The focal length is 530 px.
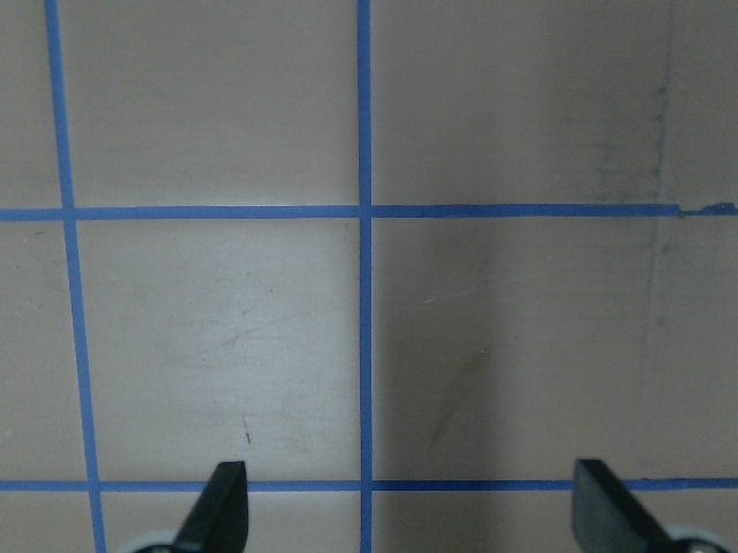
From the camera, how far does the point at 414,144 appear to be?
16.71 inches

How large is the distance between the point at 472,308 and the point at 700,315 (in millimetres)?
191

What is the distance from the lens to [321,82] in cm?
41.7

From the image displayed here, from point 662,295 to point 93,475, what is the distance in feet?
1.69

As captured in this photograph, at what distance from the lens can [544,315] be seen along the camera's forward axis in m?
0.45

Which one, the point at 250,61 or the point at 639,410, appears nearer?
the point at 250,61

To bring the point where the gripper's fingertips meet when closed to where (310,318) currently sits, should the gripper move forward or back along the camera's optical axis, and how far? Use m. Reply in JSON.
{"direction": "forward", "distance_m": 0.288}

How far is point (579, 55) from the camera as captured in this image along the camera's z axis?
41.2cm

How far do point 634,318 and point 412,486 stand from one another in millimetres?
240

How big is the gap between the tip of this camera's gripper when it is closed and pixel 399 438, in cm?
31.6

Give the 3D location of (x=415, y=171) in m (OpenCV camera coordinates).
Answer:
(0.033, -0.084, 0.428)

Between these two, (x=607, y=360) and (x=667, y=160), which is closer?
(x=667, y=160)

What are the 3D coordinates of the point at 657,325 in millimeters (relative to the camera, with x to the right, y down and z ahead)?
(238, 42, 447)

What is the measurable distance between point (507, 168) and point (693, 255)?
0.558 ft

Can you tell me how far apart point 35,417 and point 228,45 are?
1.174 feet

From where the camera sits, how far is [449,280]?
442 mm

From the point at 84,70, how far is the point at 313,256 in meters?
0.23

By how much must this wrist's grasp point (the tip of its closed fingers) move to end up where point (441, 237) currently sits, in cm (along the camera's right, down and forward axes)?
(4.3, -9.0, 27.6)

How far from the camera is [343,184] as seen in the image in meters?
0.43

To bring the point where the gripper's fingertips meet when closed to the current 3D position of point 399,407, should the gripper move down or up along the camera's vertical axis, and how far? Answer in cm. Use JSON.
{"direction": "down", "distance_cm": 5.5}

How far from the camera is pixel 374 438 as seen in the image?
46.6 cm

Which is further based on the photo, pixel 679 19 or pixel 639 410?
pixel 639 410

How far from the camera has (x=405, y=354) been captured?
1.486 ft

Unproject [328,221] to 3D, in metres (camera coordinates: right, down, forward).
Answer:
(-0.037, -0.044, 0.435)

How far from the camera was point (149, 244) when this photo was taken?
17.29 inches
